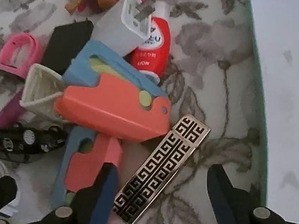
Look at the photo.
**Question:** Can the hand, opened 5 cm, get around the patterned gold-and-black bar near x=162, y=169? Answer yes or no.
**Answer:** Yes

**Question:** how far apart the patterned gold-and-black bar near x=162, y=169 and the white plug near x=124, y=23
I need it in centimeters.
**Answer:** About 9.4 cm

